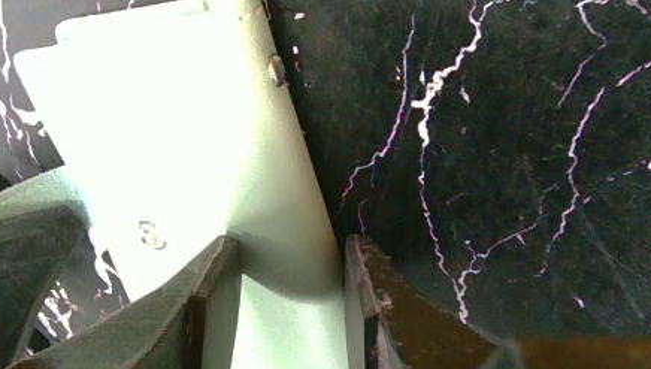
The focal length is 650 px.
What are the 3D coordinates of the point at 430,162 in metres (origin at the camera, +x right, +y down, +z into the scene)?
(0.021, -0.004, 0.128)

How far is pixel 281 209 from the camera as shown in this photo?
14.0 centimetres

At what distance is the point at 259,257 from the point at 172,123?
0.036 metres

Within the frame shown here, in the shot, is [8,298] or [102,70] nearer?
[102,70]

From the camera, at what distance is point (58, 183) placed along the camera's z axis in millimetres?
181

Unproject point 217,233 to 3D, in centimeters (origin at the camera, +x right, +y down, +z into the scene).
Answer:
(-2.5, 1.1, 15.1)

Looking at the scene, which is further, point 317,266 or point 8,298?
point 8,298

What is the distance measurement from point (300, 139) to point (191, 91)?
0.082 feet

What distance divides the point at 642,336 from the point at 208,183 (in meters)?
0.093

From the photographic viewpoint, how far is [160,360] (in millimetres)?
81

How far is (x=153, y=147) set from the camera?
0.480 feet

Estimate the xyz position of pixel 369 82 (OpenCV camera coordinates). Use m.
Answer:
(0.009, -0.020, 0.127)

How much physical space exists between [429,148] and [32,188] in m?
0.118

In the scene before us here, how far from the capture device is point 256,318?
0.160 metres

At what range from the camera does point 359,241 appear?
13.8 centimetres

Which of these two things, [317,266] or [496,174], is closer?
[496,174]

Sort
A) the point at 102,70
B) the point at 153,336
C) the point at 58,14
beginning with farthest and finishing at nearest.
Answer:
the point at 58,14, the point at 102,70, the point at 153,336

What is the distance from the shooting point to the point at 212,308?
116 mm

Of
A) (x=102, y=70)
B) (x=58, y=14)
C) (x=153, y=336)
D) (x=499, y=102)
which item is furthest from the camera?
(x=58, y=14)

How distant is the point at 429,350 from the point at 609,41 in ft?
0.182

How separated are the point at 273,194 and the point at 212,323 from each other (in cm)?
3.2

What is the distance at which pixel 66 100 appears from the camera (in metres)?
0.154

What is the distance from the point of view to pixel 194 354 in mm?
102
